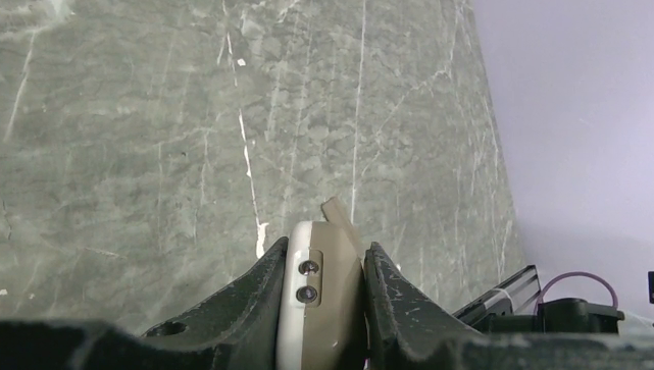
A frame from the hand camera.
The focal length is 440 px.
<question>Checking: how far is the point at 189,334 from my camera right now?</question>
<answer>7.3 centimetres.</answer>
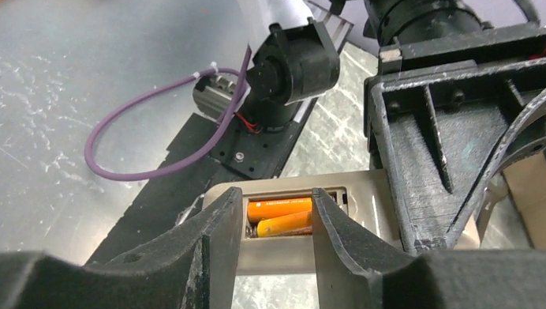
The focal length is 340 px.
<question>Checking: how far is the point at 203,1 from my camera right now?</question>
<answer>56.2 centimetres.</answer>
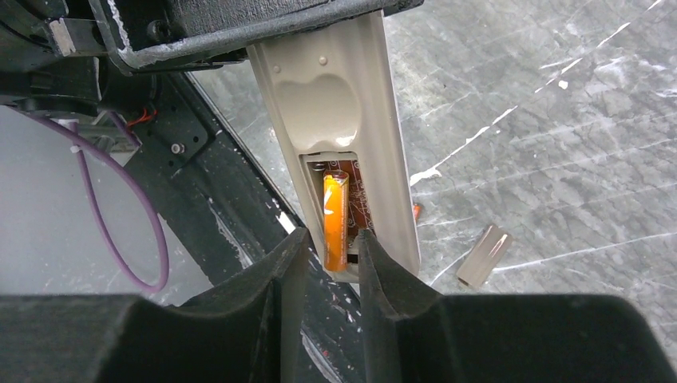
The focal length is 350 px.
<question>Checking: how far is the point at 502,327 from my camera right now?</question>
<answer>3.1 centimetres.</answer>
